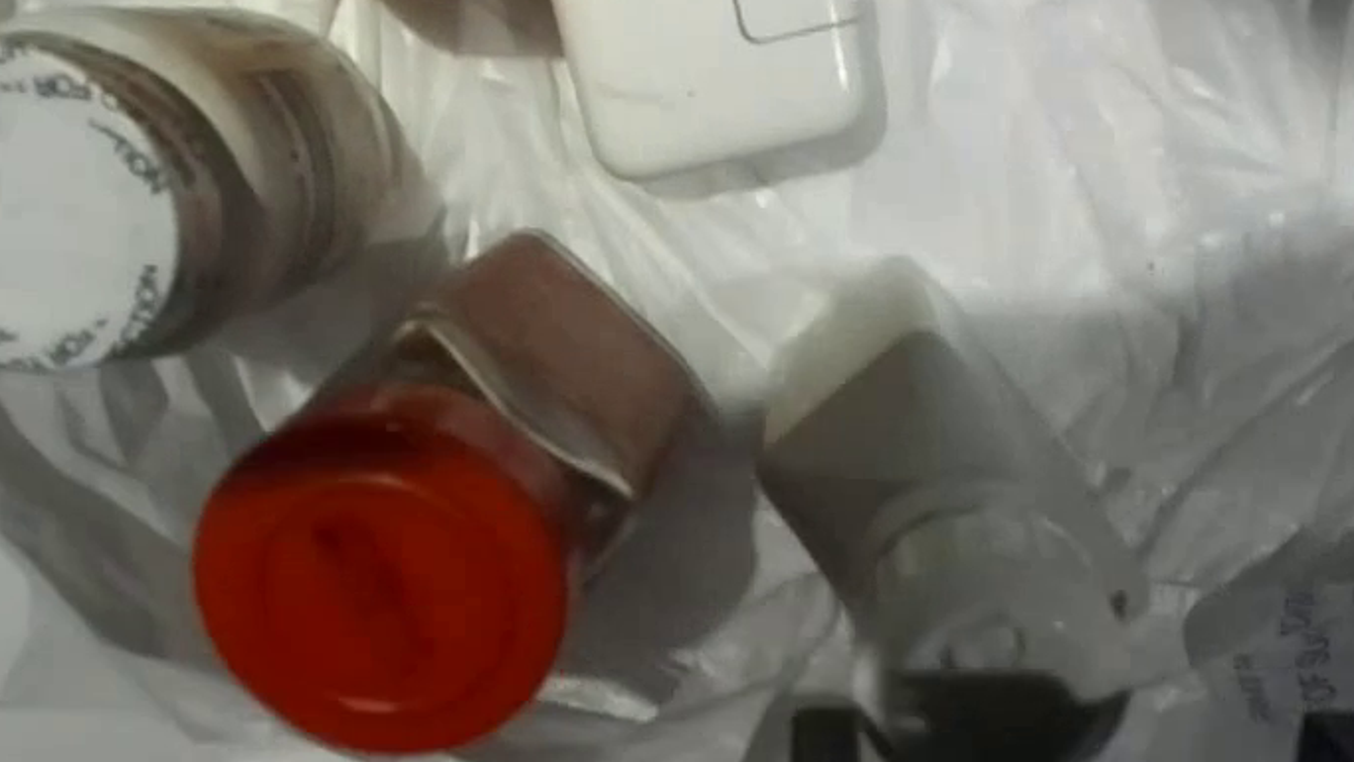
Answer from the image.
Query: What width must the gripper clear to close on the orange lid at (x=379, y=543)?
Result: 4.3 centimetres
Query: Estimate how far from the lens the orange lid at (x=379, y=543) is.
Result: 16.7 centimetres
